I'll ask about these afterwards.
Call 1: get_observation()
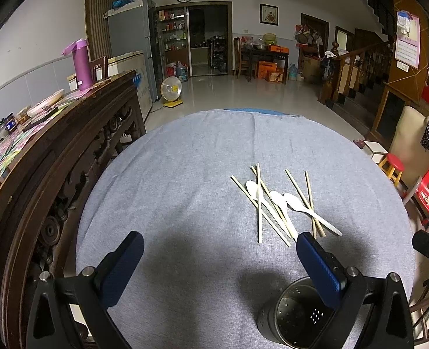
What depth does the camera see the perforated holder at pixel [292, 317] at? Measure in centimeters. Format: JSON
{"value_cm": 17.4}
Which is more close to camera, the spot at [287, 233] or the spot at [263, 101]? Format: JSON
{"value": "spot at [287, 233]"}
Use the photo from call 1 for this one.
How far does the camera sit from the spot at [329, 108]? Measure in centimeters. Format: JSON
{"value_cm": 246.2}
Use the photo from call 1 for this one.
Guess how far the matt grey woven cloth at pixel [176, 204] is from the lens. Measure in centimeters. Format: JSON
{"value_cm": 34.3}
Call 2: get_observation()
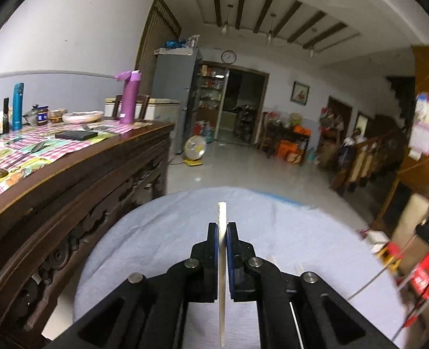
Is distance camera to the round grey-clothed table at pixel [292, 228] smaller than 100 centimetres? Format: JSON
{"value": true}
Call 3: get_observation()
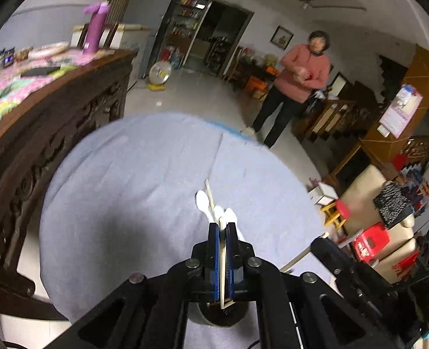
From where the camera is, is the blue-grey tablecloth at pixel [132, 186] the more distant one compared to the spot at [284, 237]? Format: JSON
{"value": false}
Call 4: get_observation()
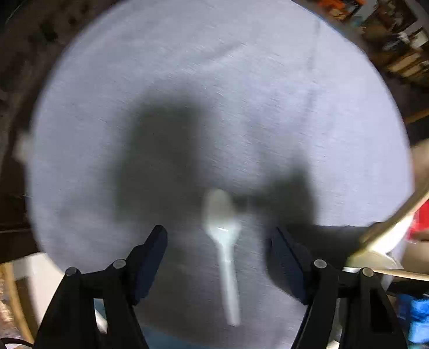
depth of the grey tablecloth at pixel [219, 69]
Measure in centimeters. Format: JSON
{"value_cm": 20.0}
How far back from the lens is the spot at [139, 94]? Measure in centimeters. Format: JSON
{"value_cm": 17.4}
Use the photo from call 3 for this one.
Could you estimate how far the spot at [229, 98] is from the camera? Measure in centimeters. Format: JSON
{"value_cm": 315.3}
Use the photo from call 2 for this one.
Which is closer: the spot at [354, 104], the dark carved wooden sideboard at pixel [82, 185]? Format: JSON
{"value": "dark carved wooden sideboard at pixel [82, 185]"}
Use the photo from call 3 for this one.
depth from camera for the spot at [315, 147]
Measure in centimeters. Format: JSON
{"value_cm": 279.9}
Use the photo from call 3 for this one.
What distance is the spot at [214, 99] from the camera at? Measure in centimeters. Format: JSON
{"value_cm": 279.9}
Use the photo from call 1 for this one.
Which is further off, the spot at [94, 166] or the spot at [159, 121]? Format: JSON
{"value": "spot at [159, 121]"}
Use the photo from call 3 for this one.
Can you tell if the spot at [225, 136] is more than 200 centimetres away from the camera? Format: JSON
{"value": false}
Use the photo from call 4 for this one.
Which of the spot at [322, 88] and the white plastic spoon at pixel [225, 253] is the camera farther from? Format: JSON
{"value": "spot at [322, 88]"}
